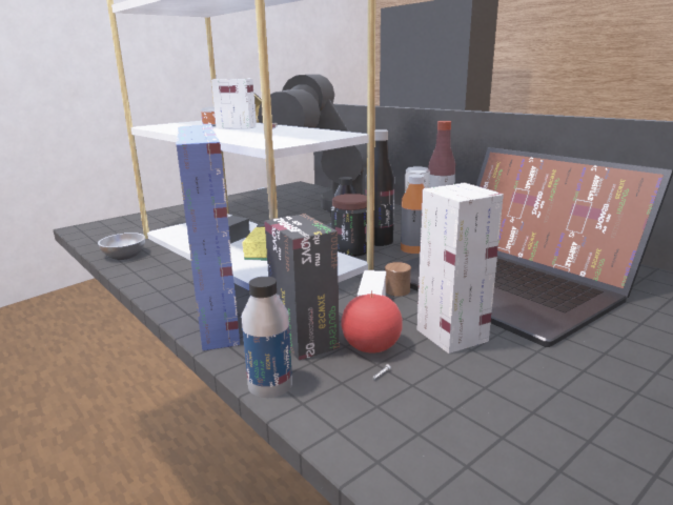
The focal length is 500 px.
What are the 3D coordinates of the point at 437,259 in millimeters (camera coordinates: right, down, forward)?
(128, 9, 634)

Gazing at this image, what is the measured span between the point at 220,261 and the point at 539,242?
0.57 meters

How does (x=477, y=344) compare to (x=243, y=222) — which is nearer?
(x=477, y=344)

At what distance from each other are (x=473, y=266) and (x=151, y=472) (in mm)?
1391

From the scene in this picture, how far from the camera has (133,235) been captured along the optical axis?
3.402ft

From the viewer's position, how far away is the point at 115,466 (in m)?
1.59

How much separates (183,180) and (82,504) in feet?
4.37

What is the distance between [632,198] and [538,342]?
30.2cm

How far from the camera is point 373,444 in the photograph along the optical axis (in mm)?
495

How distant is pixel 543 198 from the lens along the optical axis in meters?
0.89

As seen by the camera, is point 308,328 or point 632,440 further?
point 308,328

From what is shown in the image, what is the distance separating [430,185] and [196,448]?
1.18 metres

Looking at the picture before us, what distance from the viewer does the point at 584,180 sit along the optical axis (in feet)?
2.76

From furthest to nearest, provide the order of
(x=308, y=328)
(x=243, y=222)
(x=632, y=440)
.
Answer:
(x=243, y=222), (x=308, y=328), (x=632, y=440)

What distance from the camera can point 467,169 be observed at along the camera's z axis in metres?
1.24

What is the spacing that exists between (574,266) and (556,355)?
0.814ft

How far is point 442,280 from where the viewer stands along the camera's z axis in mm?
633

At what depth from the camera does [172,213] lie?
131.5 cm

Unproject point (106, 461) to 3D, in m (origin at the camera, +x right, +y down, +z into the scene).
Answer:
(-0.754, 0.685, 1.617)

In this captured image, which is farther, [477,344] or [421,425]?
[477,344]

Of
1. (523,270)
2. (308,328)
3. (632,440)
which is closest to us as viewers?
(632,440)

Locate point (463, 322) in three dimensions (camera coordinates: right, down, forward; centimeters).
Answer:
(16.1, 8.9, 64.2)

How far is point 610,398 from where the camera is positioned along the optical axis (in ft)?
1.83
